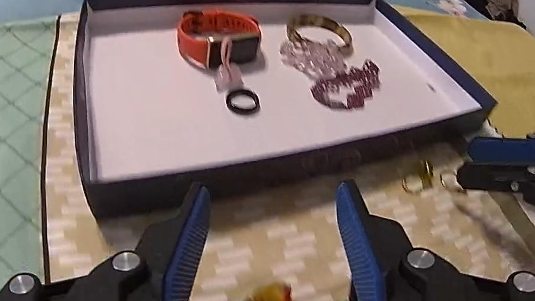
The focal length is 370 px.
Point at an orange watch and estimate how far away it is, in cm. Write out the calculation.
Location: (202, 47)
Edges: (177, 40), (260, 40)
Size in pixels = 260 - 177 = 83 px
Physical size ≈ 6.3 cm
Distance = focal length × physical size / size in pixels = 370 × 6.3 / 83 = 28.1 cm
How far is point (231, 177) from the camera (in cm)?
17.5
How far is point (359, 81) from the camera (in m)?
0.296
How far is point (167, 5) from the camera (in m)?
0.297
